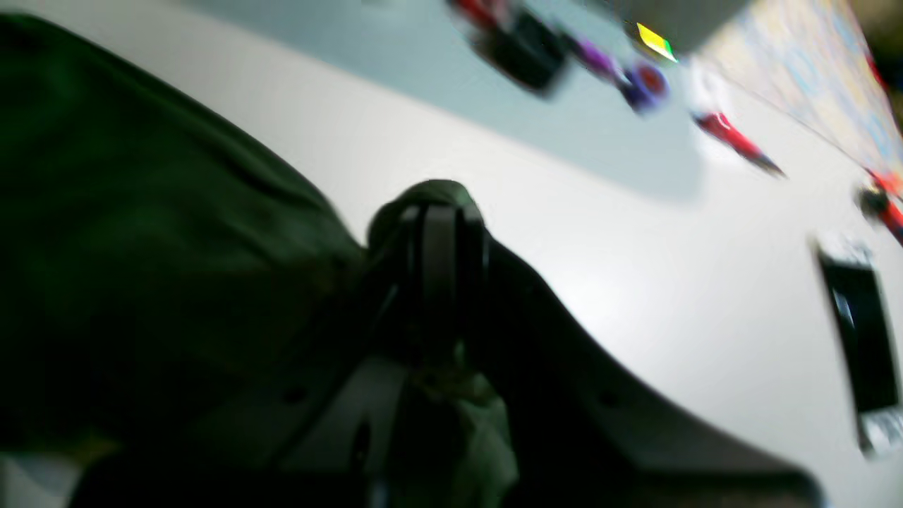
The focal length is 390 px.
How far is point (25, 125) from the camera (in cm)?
20.1
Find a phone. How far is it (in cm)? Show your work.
Pixel: (844, 255)
Opposite edges: (841, 235), (889, 452)
Apparent span = sqrt((889 - 841)^2 + (452 - 235)^2) = 222 px
True span: about 25.0 cm
Depth = focal length * true span / apparent span = 390 * 25.0 / 222 = 43.9 cm
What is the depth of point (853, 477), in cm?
36.2
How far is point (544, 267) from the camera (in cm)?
29.9
